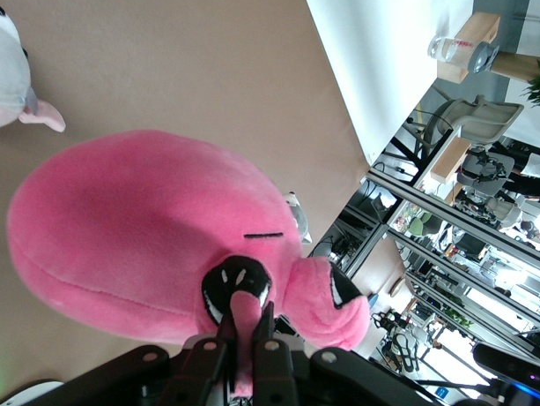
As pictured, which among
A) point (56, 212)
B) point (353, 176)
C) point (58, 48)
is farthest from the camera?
point (353, 176)

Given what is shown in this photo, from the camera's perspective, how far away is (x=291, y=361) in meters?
0.111

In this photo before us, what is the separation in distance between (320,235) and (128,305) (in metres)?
1.056

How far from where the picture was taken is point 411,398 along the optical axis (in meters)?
0.092

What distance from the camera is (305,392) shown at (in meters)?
0.109

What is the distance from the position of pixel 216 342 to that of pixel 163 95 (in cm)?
50.7

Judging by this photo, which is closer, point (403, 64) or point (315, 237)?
point (403, 64)

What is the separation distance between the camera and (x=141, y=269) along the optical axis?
0.165 metres

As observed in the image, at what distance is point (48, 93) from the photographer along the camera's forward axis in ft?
1.437

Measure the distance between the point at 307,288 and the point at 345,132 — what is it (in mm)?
857

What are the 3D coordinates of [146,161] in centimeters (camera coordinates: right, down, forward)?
(-6.6, -2.2, 18.2)

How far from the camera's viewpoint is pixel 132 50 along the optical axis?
0.485 m

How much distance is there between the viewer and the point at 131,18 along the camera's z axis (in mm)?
464

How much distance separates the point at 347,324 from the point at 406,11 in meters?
0.978

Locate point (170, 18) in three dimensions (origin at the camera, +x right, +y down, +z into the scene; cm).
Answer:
(-14.6, -27.1, 49.9)

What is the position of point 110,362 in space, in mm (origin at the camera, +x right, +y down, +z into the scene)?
(-51, 51, 108)

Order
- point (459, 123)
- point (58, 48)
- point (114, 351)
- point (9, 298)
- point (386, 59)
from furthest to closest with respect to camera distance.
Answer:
point (459, 123) → point (386, 59) → point (114, 351) → point (9, 298) → point (58, 48)

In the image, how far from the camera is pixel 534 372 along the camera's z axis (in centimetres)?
28.2

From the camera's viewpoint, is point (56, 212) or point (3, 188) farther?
point (3, 188)

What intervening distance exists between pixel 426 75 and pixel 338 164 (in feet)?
1.549

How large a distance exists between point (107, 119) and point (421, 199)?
0.966 meters

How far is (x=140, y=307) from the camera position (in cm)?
16.2

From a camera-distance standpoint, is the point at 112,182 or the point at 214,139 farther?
the point at 214,139
